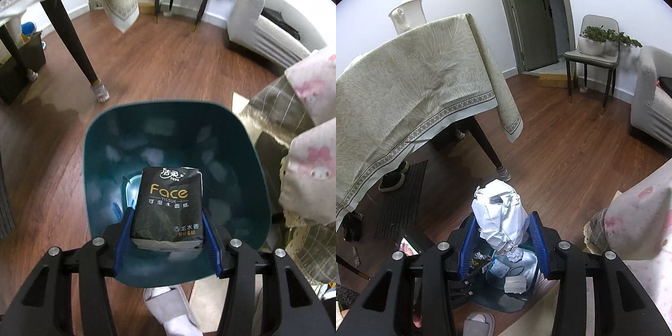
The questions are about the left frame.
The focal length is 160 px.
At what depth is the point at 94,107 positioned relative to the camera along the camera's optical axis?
512 millimetres

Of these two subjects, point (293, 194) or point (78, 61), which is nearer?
point (293, 194)

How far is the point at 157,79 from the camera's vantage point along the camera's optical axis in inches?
23.45

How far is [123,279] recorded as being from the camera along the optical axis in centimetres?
13.2

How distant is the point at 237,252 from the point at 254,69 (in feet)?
3.664

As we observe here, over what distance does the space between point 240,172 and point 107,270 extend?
234 millimetres

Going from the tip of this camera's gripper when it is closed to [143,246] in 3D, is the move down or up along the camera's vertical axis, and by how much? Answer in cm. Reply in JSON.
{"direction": "down", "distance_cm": 1.9}

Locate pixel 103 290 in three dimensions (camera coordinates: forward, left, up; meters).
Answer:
(0.045, 0.025, -0.048)

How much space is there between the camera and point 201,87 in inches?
24.22

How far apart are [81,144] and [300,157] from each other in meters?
0.557

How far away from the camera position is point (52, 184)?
40.5cm

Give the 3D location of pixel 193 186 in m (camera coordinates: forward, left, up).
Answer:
(0.131, -0.021, -0.015)

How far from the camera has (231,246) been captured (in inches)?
2.80

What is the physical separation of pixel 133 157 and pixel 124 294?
0.392 metres

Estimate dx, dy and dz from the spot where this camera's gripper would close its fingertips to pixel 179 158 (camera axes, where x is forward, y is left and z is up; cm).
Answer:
(27.2, -3.0, 6.2)

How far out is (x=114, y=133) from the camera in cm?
23.2

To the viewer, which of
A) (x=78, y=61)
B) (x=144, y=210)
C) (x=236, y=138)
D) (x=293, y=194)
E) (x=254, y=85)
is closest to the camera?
(x=144, y=210)

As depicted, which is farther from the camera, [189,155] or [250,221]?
[189,155]

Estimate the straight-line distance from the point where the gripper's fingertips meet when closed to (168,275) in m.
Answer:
0.096

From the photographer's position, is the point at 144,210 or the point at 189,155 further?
the point at 189,155

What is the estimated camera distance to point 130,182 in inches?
17.13

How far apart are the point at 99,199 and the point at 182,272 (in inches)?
5.80

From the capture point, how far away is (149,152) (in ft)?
1.158

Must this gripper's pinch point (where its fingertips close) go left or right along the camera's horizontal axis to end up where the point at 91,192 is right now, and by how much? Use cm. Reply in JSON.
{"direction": "left", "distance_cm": 9.0}

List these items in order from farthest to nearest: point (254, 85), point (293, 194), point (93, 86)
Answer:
point (254, 85) > point (93, 86) > point (293, 194)

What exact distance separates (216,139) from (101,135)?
19.3 cm

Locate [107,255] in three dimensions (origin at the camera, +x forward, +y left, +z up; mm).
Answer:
(68, 31, -44)
